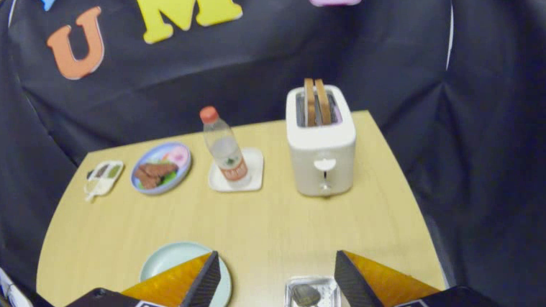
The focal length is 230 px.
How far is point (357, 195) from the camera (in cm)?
47.4
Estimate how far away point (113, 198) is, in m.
0.561
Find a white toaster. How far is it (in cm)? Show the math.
Location: (321, 144)
Edges: (288, 144), (355, 137)
Span in pixels = sqrt((355 - 288)**2 + (144 - 137)**2) = 67 px
Actual span ~ 11.4 cm
Distance = focal length * actual span / span in pixels = 230 * 11.4 / 67 = 39.1 cm
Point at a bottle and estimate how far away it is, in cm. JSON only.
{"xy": [216, 129], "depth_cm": 41.3}
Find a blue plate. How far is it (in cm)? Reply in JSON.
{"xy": [172, 151], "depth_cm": 65.7}
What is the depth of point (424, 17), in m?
0.482
